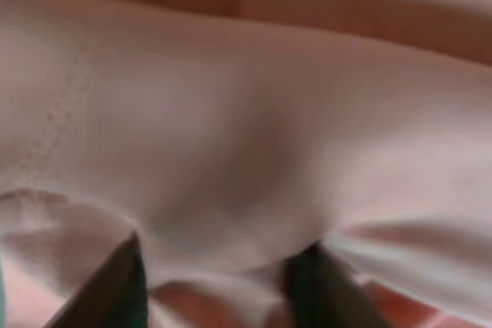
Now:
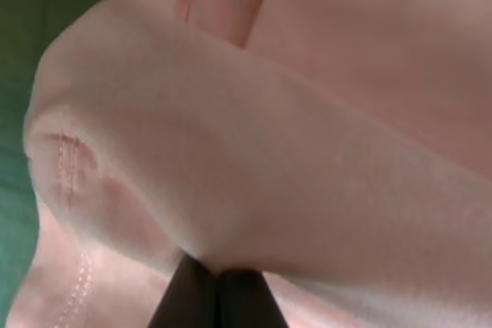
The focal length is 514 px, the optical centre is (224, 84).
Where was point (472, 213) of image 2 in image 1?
out of view
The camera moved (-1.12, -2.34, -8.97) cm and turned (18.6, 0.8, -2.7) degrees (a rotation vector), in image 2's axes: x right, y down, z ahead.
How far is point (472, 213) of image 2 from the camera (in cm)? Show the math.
Same point in image 1: out of view, so can't triangulate
Estimated depth ≈ 16.2 cm
